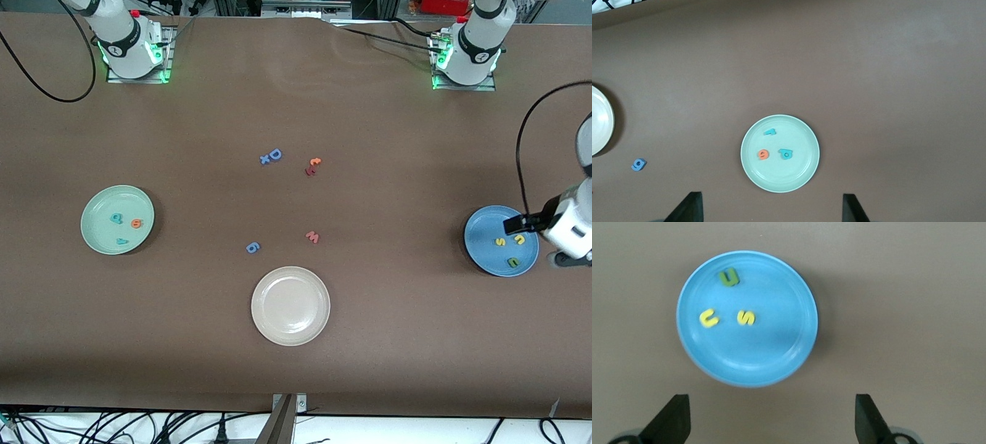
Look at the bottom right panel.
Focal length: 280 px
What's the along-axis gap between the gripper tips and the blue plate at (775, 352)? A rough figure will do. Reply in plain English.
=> 250 mm or so.
